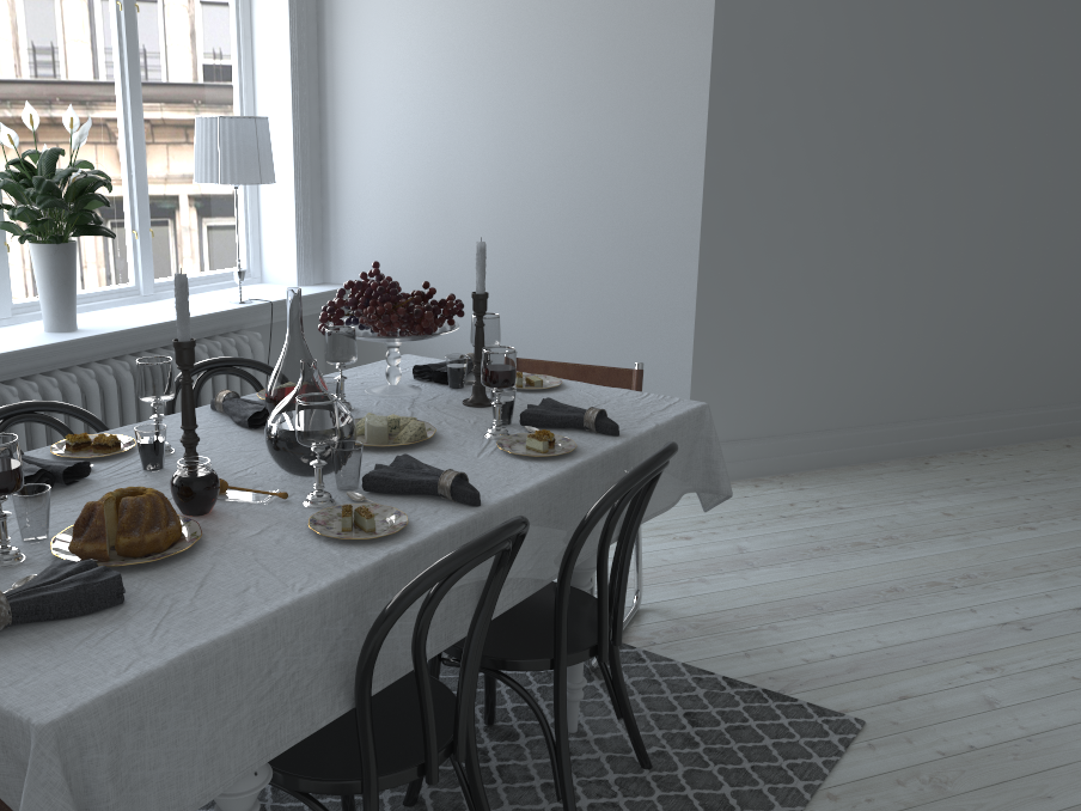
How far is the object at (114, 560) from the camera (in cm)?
185.5
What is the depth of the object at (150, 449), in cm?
226.0
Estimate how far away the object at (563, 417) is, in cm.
264.5
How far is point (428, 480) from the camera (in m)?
2.130
